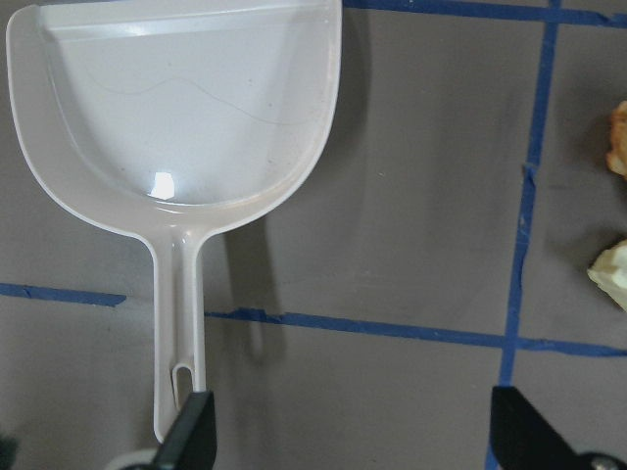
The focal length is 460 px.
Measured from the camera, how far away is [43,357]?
0.348 meters

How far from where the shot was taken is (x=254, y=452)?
34.8 centimetres

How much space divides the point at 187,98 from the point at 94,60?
0.225 feet

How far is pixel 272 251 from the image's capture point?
1.077 ft

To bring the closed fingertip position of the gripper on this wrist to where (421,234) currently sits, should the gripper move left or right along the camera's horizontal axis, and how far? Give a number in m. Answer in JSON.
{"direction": "right", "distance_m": 0.063}

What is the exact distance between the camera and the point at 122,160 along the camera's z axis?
0.322 m

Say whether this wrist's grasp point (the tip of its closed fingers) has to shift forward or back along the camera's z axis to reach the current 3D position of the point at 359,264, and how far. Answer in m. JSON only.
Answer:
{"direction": "forward", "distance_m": 0.166}

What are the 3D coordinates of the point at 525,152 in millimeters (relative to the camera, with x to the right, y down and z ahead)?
(143, -56, 310)

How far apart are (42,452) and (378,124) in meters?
0.362

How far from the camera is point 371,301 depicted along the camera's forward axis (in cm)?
32.9

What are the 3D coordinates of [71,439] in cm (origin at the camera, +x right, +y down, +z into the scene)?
(-19.2, 16.0, 35.5)

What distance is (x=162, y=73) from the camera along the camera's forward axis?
312mm

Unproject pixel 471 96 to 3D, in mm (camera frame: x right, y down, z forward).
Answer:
(105, -94, 307)

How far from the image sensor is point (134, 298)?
33.8 centimetres

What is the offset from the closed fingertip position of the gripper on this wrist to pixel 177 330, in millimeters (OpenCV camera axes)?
(-97, 2, 123)

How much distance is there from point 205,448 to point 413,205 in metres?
0.227

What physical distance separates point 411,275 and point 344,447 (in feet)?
0.464

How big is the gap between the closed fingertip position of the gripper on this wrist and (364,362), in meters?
0.180

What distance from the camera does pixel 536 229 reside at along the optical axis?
0.316 m

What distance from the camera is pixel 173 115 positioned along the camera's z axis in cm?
31.6

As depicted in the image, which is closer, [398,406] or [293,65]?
[293,65]

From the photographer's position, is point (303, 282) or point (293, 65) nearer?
point (293, 65)

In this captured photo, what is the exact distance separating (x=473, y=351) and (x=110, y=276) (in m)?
0.271

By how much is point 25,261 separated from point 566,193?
393 millimetres

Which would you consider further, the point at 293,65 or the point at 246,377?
the point at 246,377
